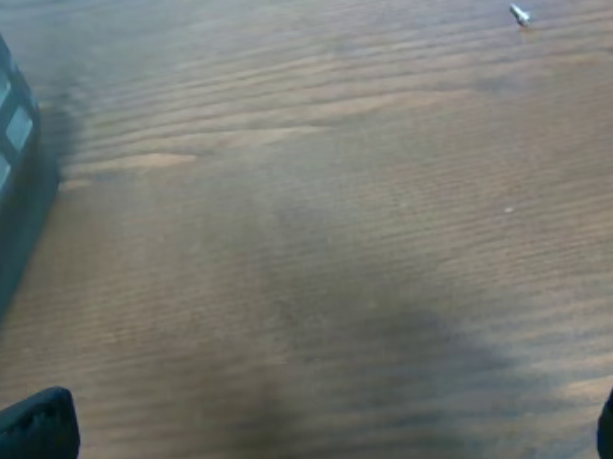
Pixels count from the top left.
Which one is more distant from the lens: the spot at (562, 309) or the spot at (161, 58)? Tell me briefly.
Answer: The farther one is the spot at (161, 58).
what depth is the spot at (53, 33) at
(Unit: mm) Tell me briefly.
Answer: That's 419 mm.
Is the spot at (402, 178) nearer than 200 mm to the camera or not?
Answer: no
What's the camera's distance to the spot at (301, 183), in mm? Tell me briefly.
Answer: Its depth is about 283 mm.
